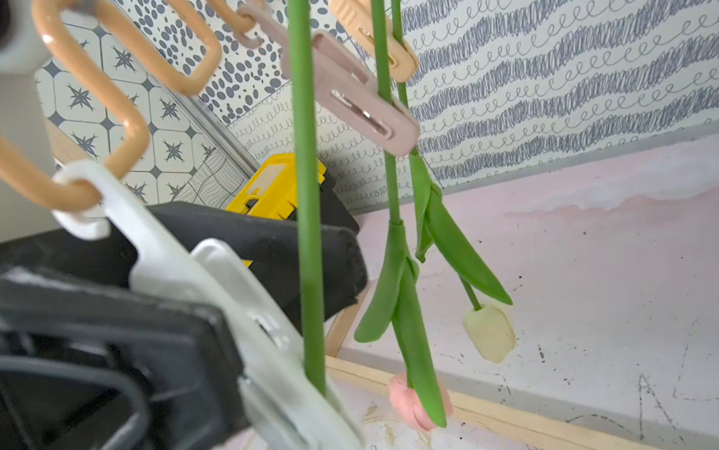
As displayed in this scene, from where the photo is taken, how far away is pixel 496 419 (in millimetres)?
337

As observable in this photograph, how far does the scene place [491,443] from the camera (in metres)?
0.366

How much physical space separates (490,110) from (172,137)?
0.593 m

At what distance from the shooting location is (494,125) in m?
0.602

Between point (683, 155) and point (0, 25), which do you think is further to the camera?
point (683, 155)

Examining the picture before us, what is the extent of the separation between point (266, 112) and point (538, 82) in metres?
0.459

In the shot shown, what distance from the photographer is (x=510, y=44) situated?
521 mm

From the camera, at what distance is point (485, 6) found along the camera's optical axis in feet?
1.652

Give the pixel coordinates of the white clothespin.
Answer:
(171, 278)

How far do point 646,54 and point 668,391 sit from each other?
32.3 centimetres

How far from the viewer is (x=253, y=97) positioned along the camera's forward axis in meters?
0.760

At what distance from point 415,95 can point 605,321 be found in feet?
1.226

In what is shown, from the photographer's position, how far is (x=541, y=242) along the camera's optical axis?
0.496 meters

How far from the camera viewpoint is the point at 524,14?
1.618 feet

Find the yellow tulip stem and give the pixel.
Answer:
[305, 167]

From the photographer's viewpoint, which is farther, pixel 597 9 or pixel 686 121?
pixel 686 121

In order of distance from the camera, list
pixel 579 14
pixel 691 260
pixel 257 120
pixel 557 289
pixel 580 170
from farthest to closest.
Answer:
pixel 257 120 > pixel 580 170 > pixel 579 14 > pixel 557 289 > pixel 691 260

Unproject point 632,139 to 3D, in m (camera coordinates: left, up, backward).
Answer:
(-0.324, 0.091, -0.543)

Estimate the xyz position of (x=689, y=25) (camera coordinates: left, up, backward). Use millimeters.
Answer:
(-309, 173, -447)
